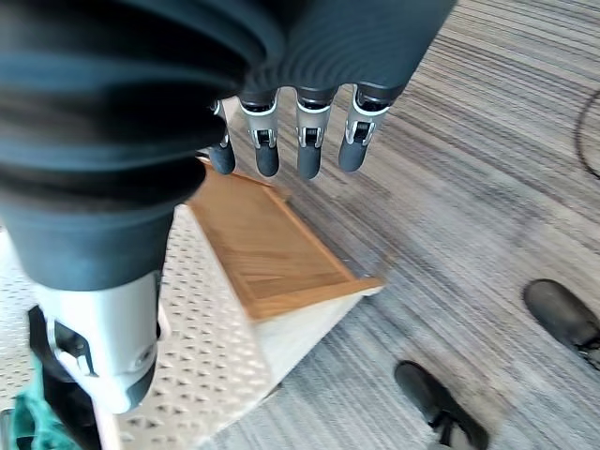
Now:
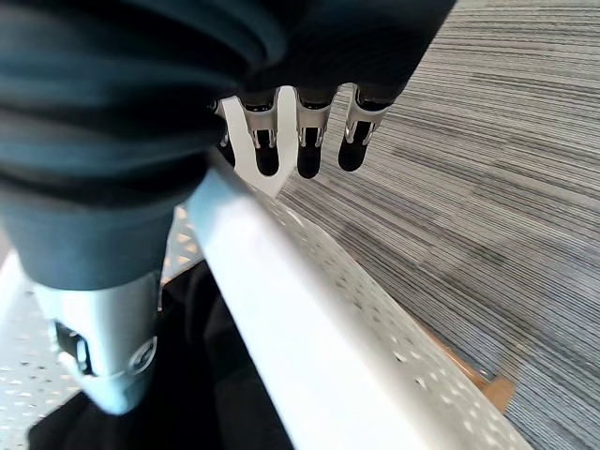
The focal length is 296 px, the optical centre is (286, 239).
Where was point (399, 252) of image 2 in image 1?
[322, 188]
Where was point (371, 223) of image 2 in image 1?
hidden
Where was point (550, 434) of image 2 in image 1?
[401, 313]
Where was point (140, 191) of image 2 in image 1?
on the gripper
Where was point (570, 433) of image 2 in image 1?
[413, 312]
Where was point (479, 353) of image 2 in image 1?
[365, 263]
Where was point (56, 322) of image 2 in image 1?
on the gripper
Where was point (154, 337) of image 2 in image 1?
on the gripper
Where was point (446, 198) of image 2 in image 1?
hidden
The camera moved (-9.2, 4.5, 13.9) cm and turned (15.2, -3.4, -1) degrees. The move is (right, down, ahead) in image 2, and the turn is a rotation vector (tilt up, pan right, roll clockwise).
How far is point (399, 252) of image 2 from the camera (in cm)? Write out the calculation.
Match in image 1: (322, 188)
Lens distortion: small
Without the rotation = (322, 188) rotated by (-15.2, 3.4, 1) degrees = (340, 268)
Shift in x = 340 − 399 = -59 px
Pixels from centre = 340 − 286 = 54 px
Depth = (focal length × move right − pixels from centre × move ahead) ÷ shift = (296 × (-9.2) − 54 × 13.9) ÷ (-59) = (-2723.2 − 750.6) ÷ (-59) = -3473.8 ÷ (-59) = 58.9 cm
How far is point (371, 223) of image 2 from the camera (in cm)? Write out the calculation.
Match in image 1: hidden, so can't triangulate
Estimated depth ≈ 64.6 cm
